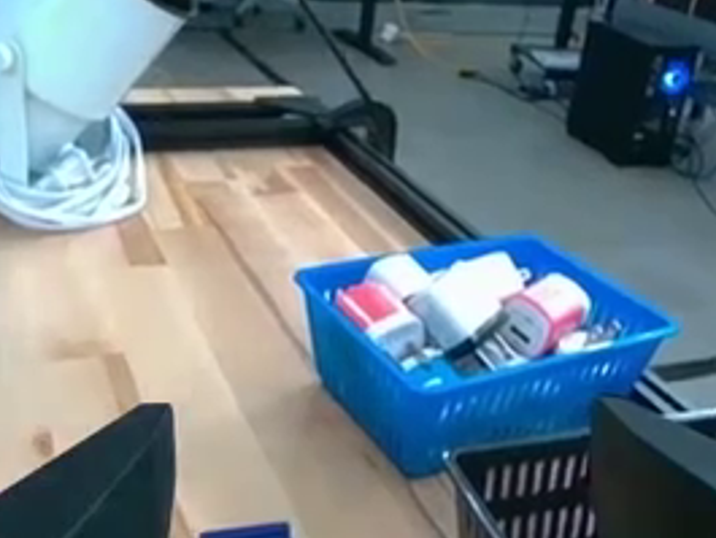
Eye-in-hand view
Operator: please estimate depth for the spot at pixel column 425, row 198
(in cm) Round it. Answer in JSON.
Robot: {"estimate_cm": 67}
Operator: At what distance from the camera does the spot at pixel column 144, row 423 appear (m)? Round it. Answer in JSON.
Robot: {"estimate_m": 0.10}
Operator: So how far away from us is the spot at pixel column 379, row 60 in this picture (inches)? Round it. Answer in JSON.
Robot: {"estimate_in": 187}
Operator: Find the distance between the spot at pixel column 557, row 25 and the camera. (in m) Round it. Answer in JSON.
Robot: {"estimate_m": 4.65}
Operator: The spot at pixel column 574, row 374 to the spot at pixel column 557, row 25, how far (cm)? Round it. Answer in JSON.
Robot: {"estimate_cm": 455}
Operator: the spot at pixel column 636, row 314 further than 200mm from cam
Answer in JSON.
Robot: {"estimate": true}
